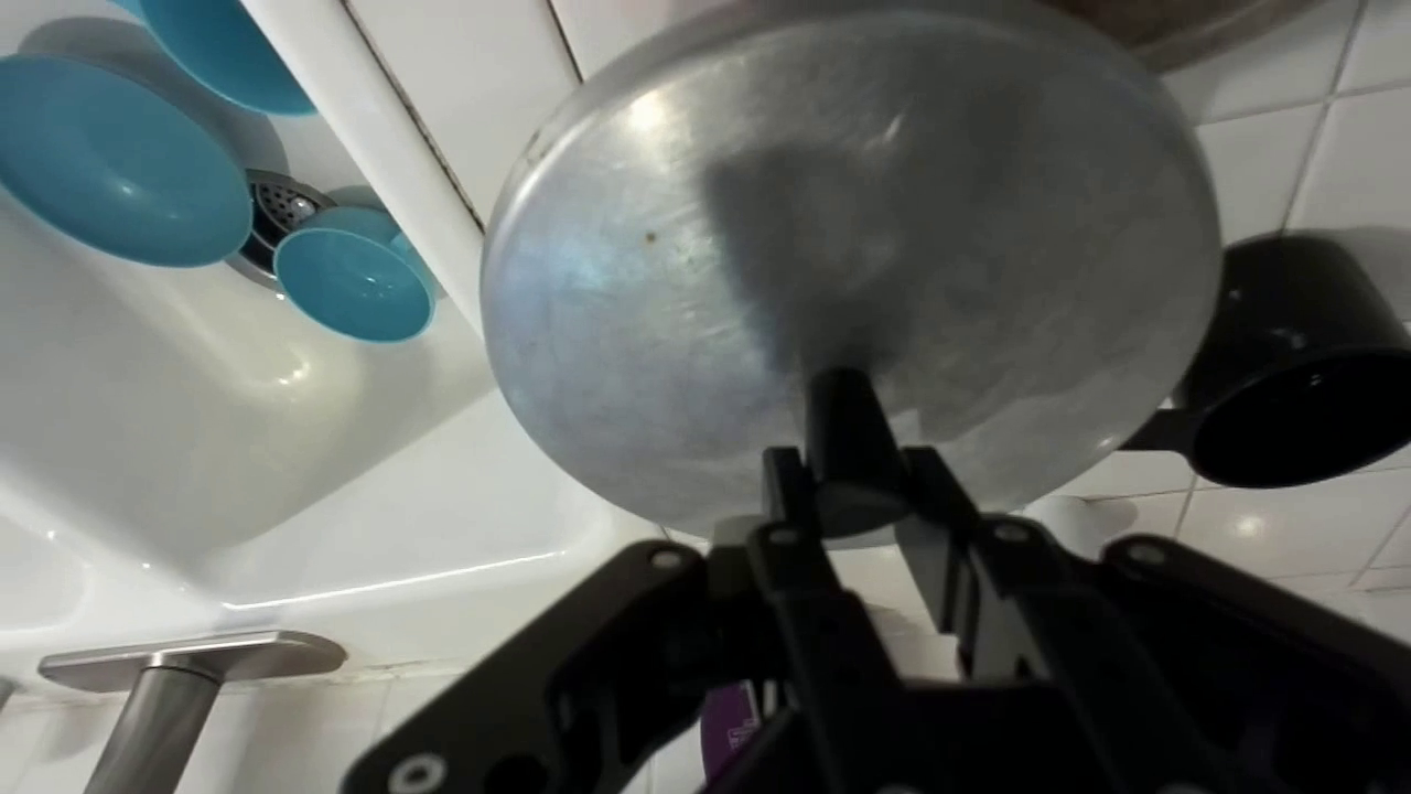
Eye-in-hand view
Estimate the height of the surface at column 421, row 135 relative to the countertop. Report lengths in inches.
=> 0.0 inches
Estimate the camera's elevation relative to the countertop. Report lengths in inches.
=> 9.2 inches
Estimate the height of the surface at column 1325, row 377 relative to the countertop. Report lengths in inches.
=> 1.5 inches
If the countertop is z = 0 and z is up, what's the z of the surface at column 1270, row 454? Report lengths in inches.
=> 2.1 inches
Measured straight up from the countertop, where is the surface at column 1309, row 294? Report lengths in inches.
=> 1.3 inches
